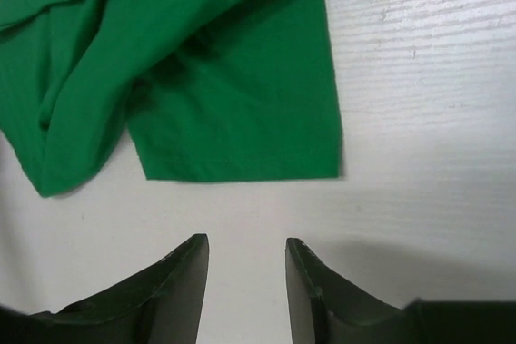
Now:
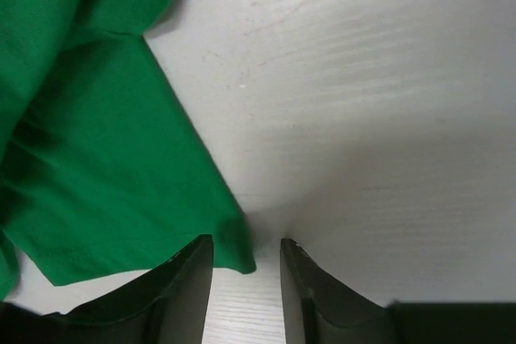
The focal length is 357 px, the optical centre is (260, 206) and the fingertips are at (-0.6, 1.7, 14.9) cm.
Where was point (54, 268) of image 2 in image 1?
[154, 164]
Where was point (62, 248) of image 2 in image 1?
[168, 150]
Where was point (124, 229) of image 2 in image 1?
[230, 138]
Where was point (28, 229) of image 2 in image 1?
[148, 126]
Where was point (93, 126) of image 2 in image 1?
[251, 46]
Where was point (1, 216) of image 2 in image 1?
[129, 107]
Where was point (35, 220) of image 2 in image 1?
[158, 119]
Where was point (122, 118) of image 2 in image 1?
[278, 40]
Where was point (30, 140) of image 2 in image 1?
[192, 50]
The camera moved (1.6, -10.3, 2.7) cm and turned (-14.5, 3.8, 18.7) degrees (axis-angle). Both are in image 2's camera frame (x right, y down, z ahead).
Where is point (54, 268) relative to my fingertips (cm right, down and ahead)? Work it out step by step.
Match in image 1: (154, 164)
Lens distortion: small
Corrected for the turn = (154, 164) rotated by (14.5, -3.8, -18.7) degrees = (98, 111)
Parallax in y = 111 − 268 = -157 px
Pixels from centre = 111 − 206 = -95 px
Depth = (focal length × move down − pixels from centre × move ahead) / parallax = (357 × (-10.3) − (-95) × 2.7) / (-157) = (-3677.1 − (-256.5)) / (-157) = -3420.6 / (-157) = 21.8 cm
Right of the camera = (x − centre x) × depth / focal length = (54 − 260) × 21.8 / 357 = -12.6 cm
Down from the camera = (y − centre y) × depth / focal length = (268 − 206) × 21.8 / 357 = 3.8 cm
Offset = (right, down, depth) − fingertips = (-12.6, 3.8, 21.8) − (-0.6, 1.7, 14.9) = (-12.0, 2.1, 6.9) cm
Would the fingertips close on that exact spot? no
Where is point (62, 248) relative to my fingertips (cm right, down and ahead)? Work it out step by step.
Match in image 1: (168, 150)
Lens distortion: small
Corrected for the turn = (168, 150) rotated by (14.5, -3.8, -18.7) degrees = (106, 92)
Parallax in y = 92 − 248 = -156 px
Pixels from centre = 92 − 206 = -114 px
Depth = (focal length × move down − pixels from centre × move ahead) / parallax = (357 × (-10.3) − (-114) × 2.7) / (-156) = (-3677.1 − (-307.8)) / (-156) = -3369.3 / (-156) = 21.6 cm
Right of the camera = (x − centre x) × depth / focal length = (62 − 260) × 21.6 / 357 = -12.0 cm
Down from the camera = (y − centre y) × depth / focal length = (248 − 206) × 21.6 / 357 = 2.5 cm
Offset = (right, down, depth) − fingertips = (-12.0, 2.5, 21.6) − (-0.6, 1.7, 14.9) = (-11.4, 0.8, 6.7) cm
Would the fingertips close on that exact spot? no
